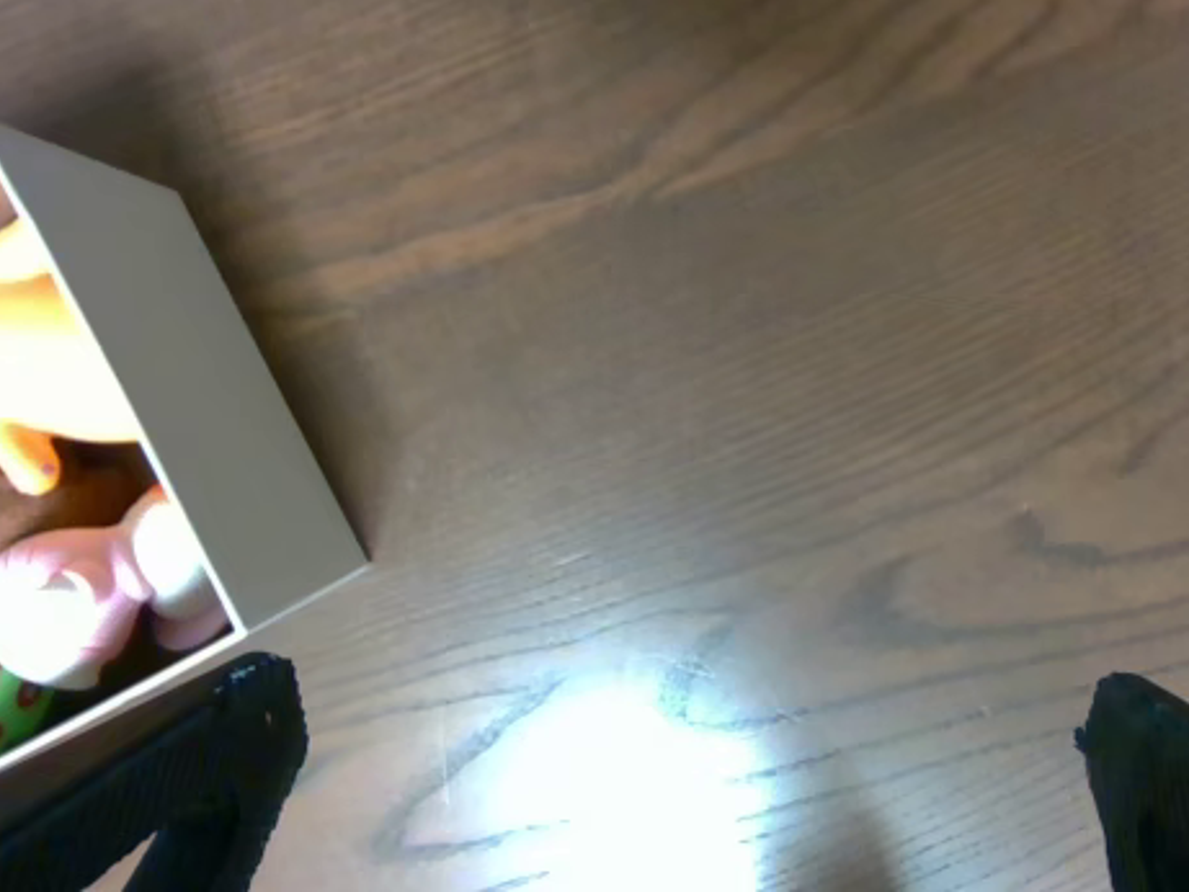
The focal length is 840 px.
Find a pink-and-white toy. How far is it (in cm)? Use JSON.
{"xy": [65, 591], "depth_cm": 29.0}
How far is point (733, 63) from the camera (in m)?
0.356
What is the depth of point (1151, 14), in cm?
35.2
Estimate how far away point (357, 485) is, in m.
0.364
